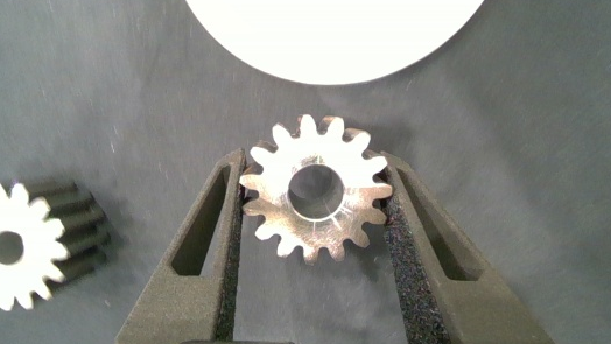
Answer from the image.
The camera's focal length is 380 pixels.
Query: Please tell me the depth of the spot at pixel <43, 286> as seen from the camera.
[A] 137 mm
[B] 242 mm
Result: [A] 137 mm
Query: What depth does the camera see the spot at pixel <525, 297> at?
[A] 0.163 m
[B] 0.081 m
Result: [A] 0.163 m
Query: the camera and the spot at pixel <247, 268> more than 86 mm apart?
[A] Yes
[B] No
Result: [A] Yes
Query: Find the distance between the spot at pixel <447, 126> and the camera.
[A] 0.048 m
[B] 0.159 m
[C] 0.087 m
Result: [B] 0.159 m
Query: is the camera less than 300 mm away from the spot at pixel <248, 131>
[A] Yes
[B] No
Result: [A] Yes
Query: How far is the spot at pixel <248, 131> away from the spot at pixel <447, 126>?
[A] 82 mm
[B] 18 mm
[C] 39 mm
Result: [A] 82 mm
